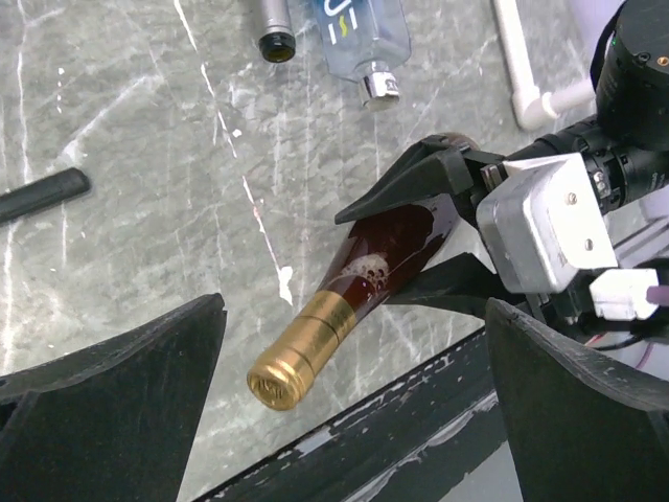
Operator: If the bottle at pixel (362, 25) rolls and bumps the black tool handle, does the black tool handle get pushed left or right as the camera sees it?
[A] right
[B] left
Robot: [B]
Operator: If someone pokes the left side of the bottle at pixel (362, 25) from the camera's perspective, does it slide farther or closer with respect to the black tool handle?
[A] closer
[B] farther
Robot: [B]
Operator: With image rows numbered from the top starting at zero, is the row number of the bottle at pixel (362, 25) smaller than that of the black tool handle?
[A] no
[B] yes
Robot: [B]
